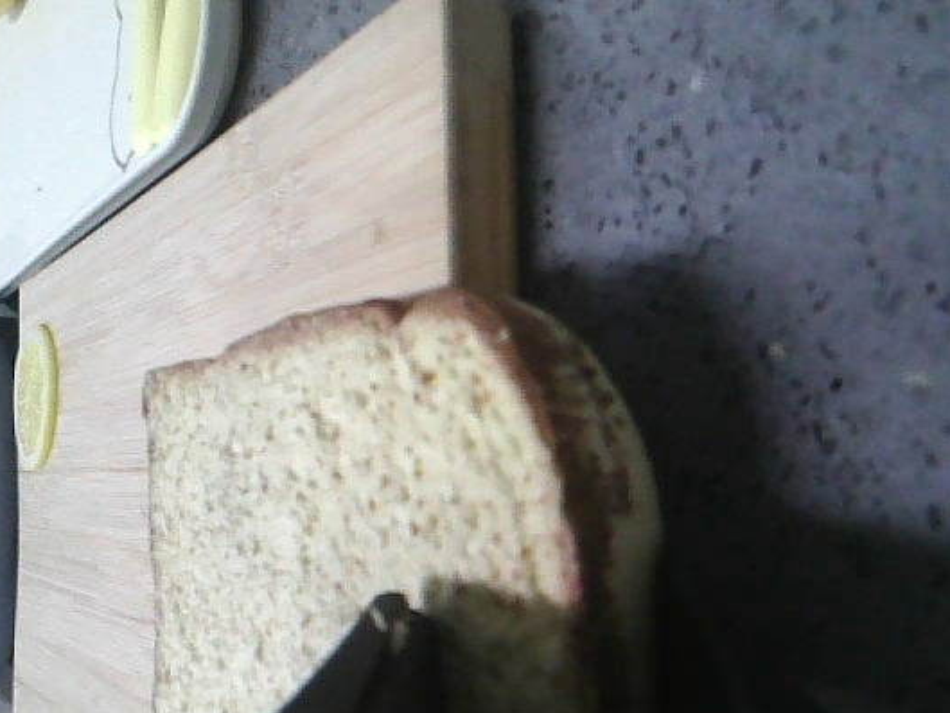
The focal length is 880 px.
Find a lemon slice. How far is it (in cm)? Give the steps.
Pixel: (36, 367)
Edge pixels: (35, 327), (35, 469)
Size in the image = 469 − 327 = 142 px
True size ≈ 5.7 cm
Depth = focal length × true size ÷ size in the image = 880 × 5.7 ÷ 142 = 35.3 cm
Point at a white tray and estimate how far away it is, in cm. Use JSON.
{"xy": [45, 117], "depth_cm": 42.8}
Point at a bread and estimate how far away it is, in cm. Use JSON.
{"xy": [437, 449], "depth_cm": 11.7}
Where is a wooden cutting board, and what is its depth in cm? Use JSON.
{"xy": [365, 187], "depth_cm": 17.6}
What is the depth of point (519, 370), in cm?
10.7
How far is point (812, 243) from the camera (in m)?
0.122
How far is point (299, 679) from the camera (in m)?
0.153
